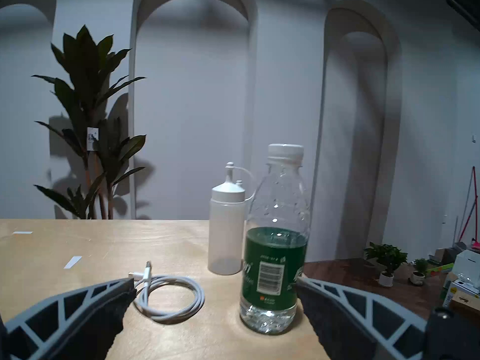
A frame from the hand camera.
nearer to lens (the tall plant seen at (88, 61) / the bottle seen at (278, 220)): The bottle
estimated depth of the cap seen at (280, 152): 8in
width of the bottle seen at (278, 220) in scene: 2in
approx. length of the bottle seen at (278, 220): 7in
